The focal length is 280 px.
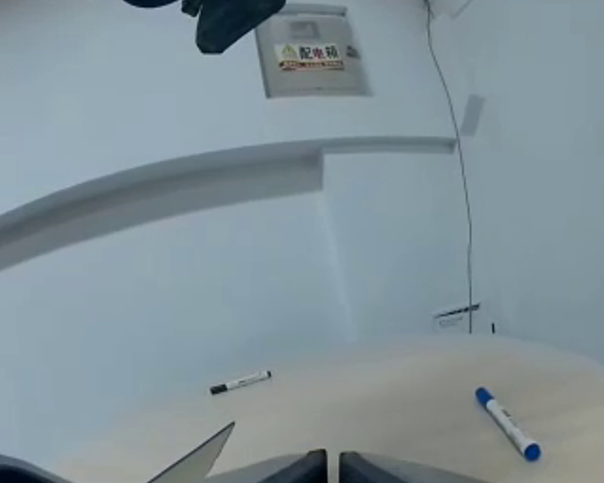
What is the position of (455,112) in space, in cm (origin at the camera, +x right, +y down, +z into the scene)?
(77.2, -70.5, 136.7)

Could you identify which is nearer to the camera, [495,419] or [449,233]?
[495,419]

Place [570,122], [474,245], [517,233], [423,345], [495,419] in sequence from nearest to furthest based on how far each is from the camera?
1. [495,419]
2. [423,345]
3. [570,122]
4. [517,233]
5. [474,245]

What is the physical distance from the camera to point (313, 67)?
130.4 centimetres

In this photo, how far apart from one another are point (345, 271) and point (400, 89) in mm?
936

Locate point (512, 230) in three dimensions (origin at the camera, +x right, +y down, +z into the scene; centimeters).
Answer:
(101.8, -9.8, 121.0)

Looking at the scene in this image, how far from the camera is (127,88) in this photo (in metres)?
1.067

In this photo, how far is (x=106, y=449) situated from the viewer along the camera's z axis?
39.0 cm

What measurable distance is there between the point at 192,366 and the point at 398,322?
0.906 m

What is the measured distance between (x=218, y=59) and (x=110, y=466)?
4.591ft

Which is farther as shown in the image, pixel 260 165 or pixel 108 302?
pixel 260 165

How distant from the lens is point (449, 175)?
4.501 feet

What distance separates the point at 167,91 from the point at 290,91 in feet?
1.659

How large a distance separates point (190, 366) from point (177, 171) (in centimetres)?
78.6

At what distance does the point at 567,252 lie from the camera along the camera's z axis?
3.030ft

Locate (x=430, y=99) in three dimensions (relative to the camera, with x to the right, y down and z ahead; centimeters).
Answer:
(63.2, -75.3, 136.5)

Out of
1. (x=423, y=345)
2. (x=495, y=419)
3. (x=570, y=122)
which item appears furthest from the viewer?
(x=570, y=122)

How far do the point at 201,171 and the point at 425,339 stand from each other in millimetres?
1071

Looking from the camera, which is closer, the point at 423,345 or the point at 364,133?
the point at 423,345

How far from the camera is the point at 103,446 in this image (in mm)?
406

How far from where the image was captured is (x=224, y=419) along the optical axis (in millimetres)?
458

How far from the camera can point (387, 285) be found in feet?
3.953

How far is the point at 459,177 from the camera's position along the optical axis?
1.384 meters
